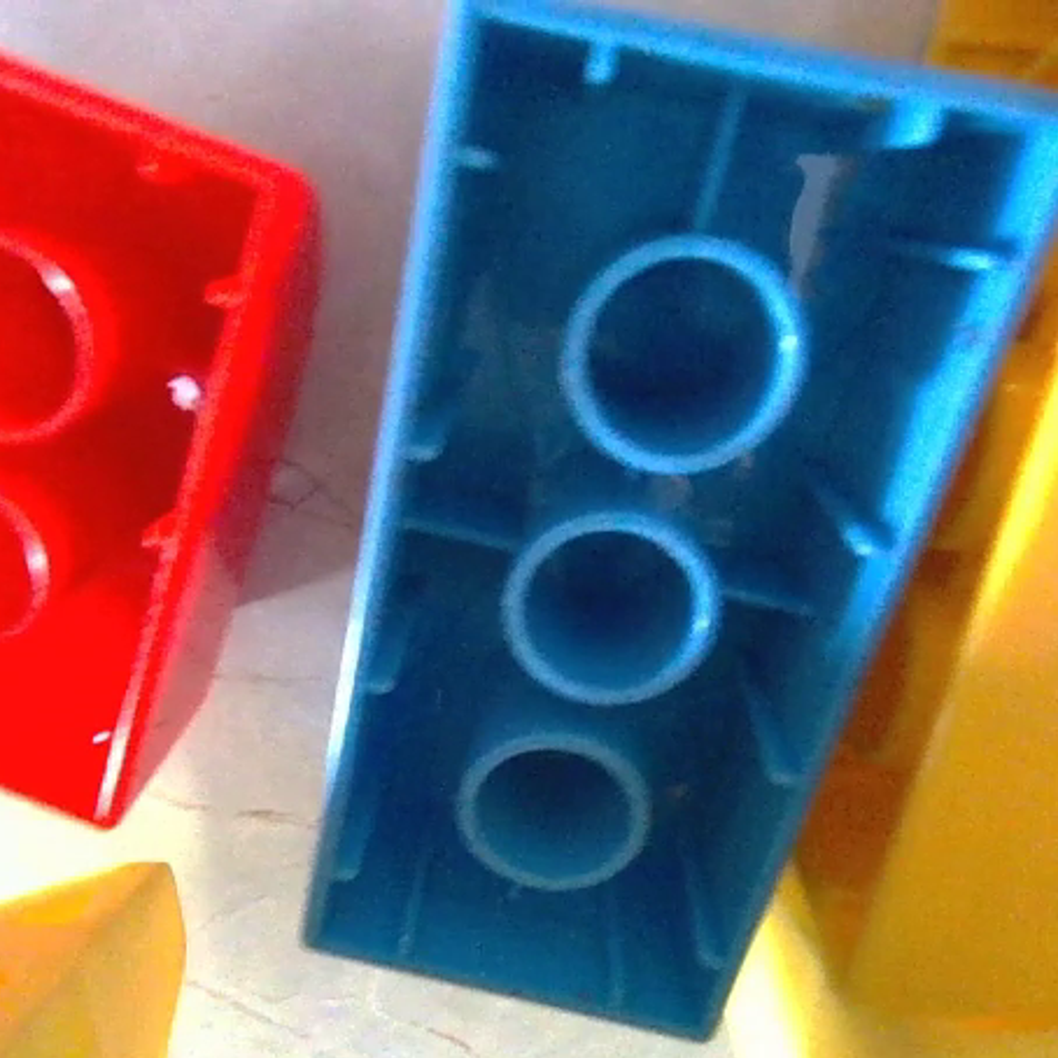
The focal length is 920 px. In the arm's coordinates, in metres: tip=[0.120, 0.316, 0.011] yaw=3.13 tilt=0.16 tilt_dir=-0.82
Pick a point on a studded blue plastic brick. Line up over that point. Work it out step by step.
Studded blue plastic brick: at (676, 413)
Where the gripper would land: (453, 890)
Error right in the image ~ 0.016 m
Error up in the image ~ 0.053 m
Image right, in the arm's axes = (cos(yaw), sin(yaw)) = (cos(3.13), sin(3.13)) = (-1.000, 0.012)
Image up, in the arm's axes = (-sin(yaw), cos(yaw)) = (-0.012, -1.000)
Move = error right * image right + error up * image up = 0.016 * (-1.000, 0.012) + 0.053 * (-0.012, -1.000) = (-0.017, -0.053) m
Goal = tip + move = (0.120, 0.316) + (-0.017, -0.053) = (0.103, 0.263) m
Length of the move = sqrt((-0.017)**2 + (-0.053)**2) = 0.056 m
Lined up before the move (within 0.02 m)? 0.056 >= 0.02, so no
